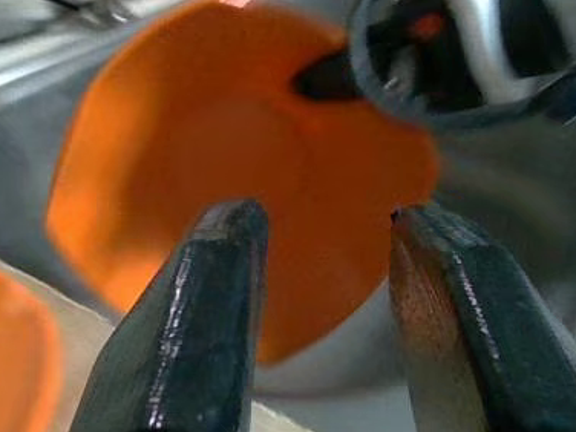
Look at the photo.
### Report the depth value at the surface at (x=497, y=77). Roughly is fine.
26 cm

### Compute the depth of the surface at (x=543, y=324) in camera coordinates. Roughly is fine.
7 cm

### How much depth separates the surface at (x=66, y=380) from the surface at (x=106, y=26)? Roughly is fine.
29 cm

